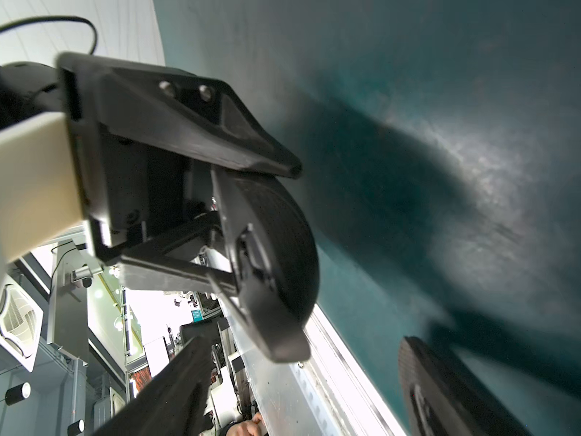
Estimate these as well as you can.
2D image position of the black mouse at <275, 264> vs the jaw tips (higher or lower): higher
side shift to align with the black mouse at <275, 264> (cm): left: 0.8
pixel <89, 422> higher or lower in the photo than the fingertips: lower
